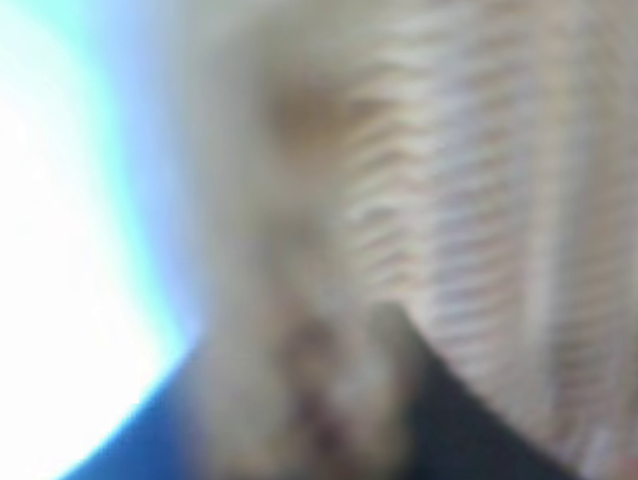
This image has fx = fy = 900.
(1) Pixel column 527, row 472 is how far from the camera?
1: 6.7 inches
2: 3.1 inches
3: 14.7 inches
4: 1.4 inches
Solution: 2: 3.1 inches
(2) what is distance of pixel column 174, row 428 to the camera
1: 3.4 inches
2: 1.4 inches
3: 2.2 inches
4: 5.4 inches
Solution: 1: 3.4 inches
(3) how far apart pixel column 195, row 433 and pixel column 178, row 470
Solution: 0.3 inches
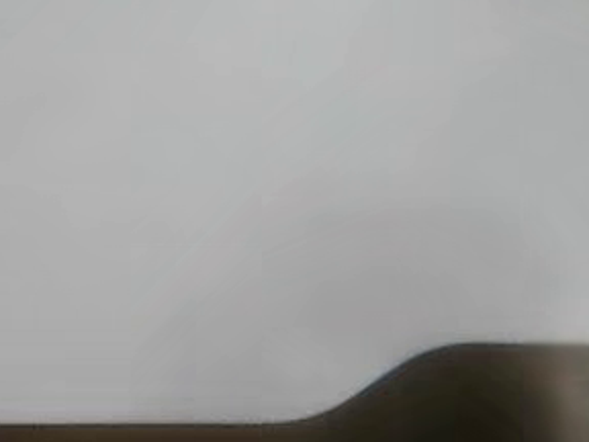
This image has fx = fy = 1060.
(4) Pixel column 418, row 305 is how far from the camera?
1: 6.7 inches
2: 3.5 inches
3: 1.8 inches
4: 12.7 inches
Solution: 4: 12.7 inches
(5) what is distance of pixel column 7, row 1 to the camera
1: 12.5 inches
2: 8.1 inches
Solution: 1: 12.5 inches
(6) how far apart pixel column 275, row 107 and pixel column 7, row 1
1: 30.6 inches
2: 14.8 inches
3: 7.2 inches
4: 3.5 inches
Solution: 4: 3.5 inches
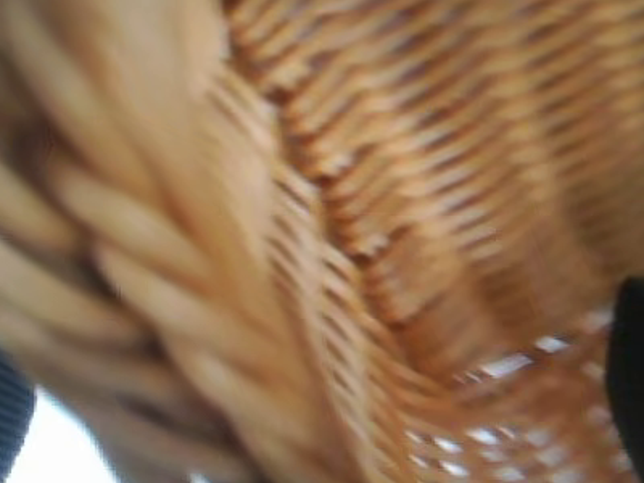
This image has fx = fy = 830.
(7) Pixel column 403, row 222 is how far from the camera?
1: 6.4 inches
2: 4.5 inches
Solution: 1: 6.4 inches
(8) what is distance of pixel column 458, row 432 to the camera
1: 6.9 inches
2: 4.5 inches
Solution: 1: 6.9 inches
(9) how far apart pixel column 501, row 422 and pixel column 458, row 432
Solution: 0.4 inches
